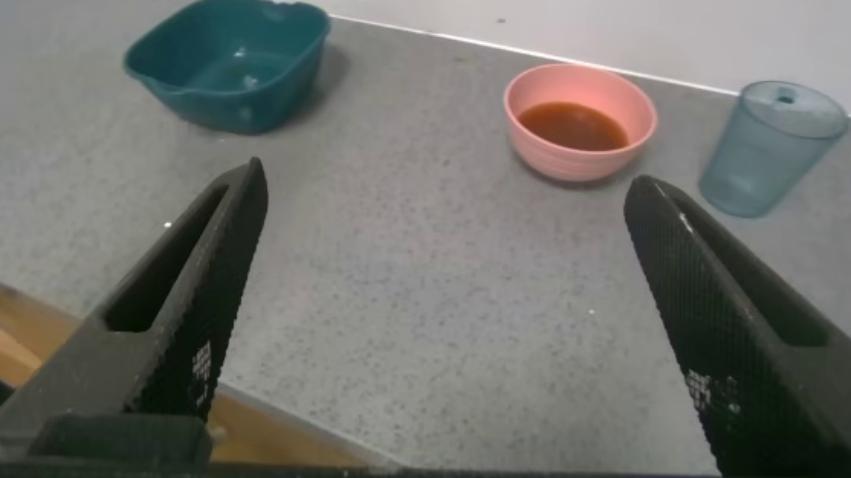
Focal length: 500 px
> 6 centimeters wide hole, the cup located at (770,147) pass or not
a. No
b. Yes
a
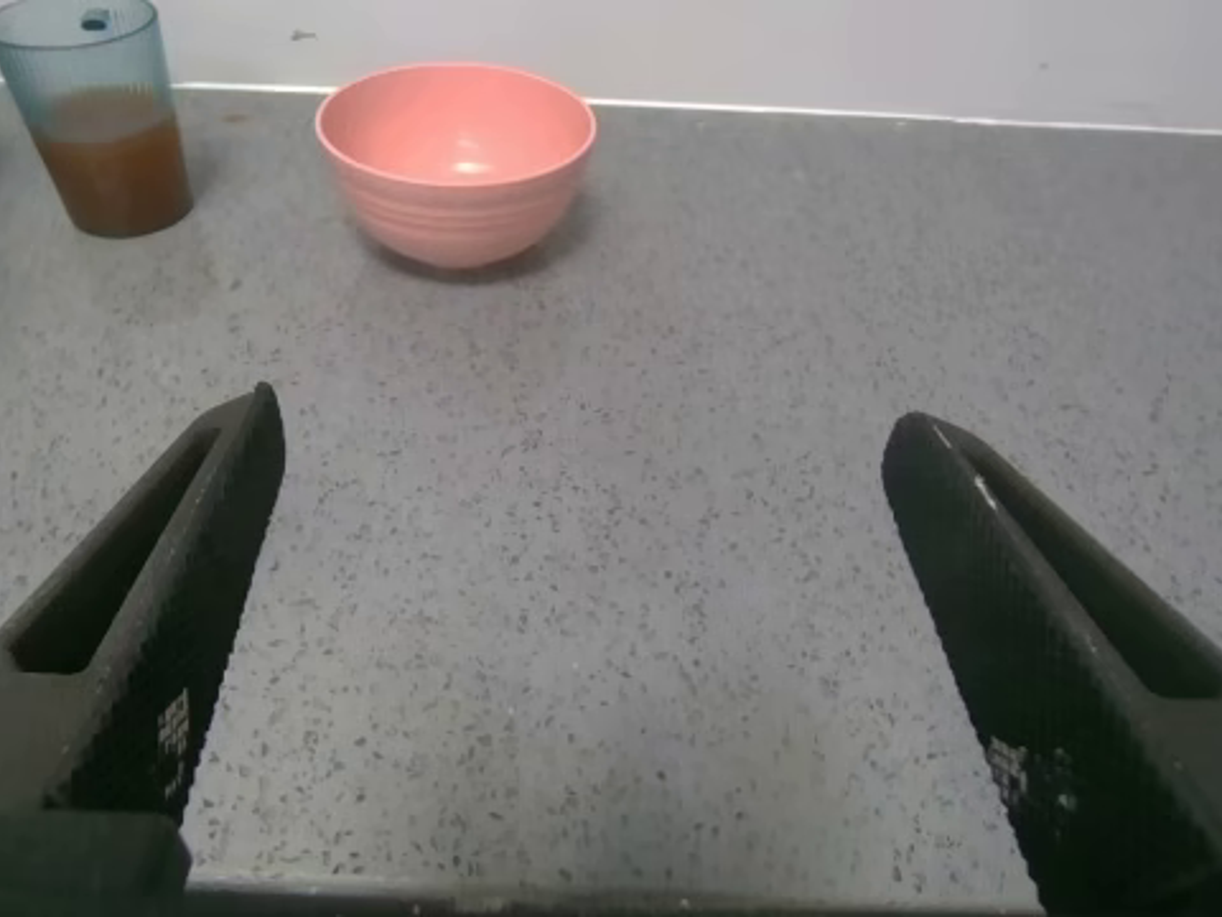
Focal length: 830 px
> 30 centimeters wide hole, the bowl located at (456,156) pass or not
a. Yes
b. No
a
